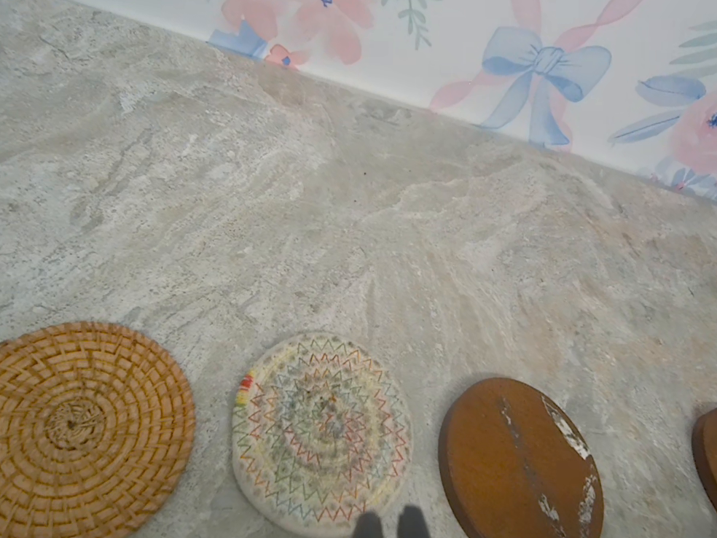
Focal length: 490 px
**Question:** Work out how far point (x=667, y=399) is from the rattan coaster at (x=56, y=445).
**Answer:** 0.418 m.

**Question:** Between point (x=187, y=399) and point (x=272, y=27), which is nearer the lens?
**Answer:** Point (x=187, y=399).

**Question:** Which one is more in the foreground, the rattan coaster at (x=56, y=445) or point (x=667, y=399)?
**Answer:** The rattan coaster at (x=56, y=445).

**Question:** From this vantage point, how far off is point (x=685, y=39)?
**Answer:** 0.500 m.

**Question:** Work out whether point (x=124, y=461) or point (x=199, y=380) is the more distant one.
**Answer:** Point (x=199, y=380).

